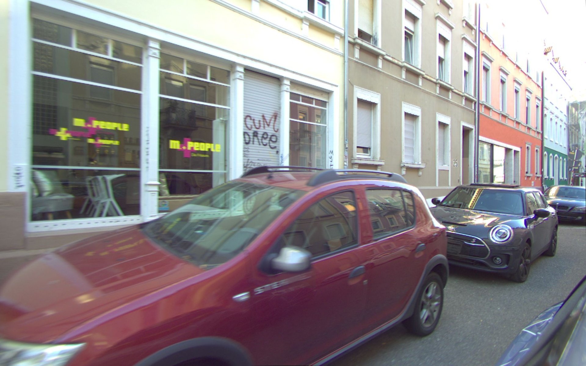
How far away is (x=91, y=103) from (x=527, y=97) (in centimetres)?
2467

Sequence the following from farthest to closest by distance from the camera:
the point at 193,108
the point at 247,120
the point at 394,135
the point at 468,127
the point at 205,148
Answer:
the point at 468,127
the point at 394,135
the point at 193,108
the point at 247,120
the point at 205,148

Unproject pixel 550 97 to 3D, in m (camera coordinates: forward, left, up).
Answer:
(24.77, -21.35, 6.47)

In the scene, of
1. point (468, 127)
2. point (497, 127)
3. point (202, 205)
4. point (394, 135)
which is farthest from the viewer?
point (497, 127)

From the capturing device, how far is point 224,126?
21.2 ft

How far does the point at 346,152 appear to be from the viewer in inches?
317

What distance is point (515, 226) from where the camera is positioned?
4608 millimetres

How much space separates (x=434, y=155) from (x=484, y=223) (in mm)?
7313

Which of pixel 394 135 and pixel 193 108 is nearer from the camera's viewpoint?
pixel 193 108

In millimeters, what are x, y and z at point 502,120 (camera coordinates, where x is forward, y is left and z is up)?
(16723, -11767, 3142)

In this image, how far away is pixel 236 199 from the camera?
2312mm

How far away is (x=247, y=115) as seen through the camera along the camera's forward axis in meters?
6.44

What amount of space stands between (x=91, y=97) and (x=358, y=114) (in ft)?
25.0

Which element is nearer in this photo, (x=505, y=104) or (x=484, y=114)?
(x=484, y=114)

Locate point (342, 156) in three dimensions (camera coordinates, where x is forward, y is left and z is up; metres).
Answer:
(8.17, -1.44, 0.59)

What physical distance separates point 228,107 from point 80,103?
504 cm

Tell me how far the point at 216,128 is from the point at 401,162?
6.40 meters

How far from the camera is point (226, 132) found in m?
6.46

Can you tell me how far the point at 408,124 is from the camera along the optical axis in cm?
1065

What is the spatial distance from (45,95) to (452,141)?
14.0 metres

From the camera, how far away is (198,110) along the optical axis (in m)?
9.19

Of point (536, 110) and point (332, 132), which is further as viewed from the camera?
point (536, 110)

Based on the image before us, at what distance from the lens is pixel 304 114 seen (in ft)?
30.0
